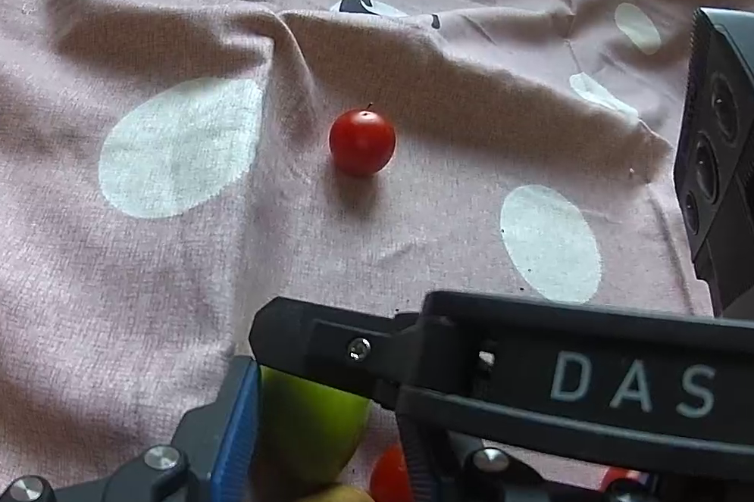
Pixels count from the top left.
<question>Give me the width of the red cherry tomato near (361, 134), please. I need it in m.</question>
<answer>0.027 m</answer>
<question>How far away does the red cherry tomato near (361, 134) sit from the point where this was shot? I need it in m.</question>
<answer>0.182 m</answer>
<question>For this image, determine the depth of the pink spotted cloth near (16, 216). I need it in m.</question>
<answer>0.133 m</answer>
